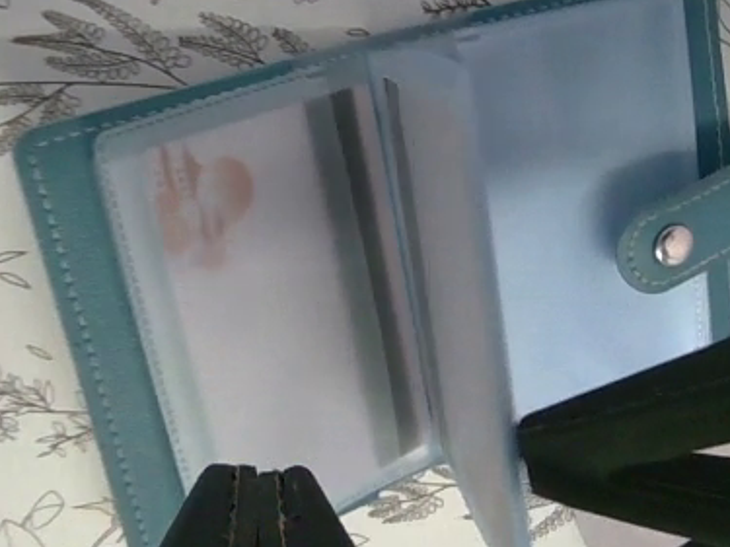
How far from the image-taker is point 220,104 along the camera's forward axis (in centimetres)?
16.6

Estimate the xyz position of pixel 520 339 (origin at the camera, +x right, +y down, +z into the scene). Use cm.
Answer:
(3.5, 1.5, 20.3)

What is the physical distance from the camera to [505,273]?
0.20 metres

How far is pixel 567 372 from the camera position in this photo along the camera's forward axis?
21.1 cm

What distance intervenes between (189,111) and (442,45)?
53 millimetres

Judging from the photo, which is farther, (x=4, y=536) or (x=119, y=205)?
(x=4, y=536)

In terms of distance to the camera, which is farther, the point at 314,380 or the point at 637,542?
the point at 637,542

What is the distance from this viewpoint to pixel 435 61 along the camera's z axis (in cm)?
16.3

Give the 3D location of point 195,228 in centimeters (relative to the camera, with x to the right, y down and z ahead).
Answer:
(-3.4, -0.9, 16.6)

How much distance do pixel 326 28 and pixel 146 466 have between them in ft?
0.33

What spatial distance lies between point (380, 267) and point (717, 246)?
77mm

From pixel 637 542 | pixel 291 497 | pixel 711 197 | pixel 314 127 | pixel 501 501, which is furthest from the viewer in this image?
pixel 637 542

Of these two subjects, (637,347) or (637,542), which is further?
(637,542)

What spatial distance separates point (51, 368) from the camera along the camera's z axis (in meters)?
0.18

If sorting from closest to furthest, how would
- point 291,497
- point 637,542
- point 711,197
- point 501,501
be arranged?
1. point 291,497
2. point 501,501
3. point 711,197
4. point 637,542

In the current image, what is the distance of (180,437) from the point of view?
0.18 m

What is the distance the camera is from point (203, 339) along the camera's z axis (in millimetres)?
173

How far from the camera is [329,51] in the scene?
17.9 cm

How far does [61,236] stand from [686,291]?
0.15m

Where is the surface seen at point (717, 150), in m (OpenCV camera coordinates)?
(0.082, -0.029, 0.210)

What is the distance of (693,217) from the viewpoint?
197mm

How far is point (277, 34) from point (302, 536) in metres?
0.12

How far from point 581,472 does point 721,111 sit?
110 millimetres
